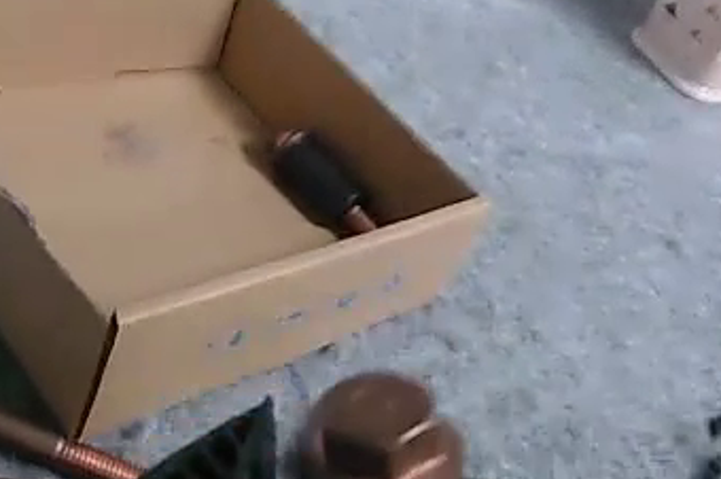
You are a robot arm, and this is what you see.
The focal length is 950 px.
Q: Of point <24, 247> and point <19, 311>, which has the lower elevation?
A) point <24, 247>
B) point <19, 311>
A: B) point <19, 311>
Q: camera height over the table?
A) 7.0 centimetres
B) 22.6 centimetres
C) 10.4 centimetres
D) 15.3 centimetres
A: B) 22.6 centimetres
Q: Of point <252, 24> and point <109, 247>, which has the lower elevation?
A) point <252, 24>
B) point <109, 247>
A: B) point <109, 247>
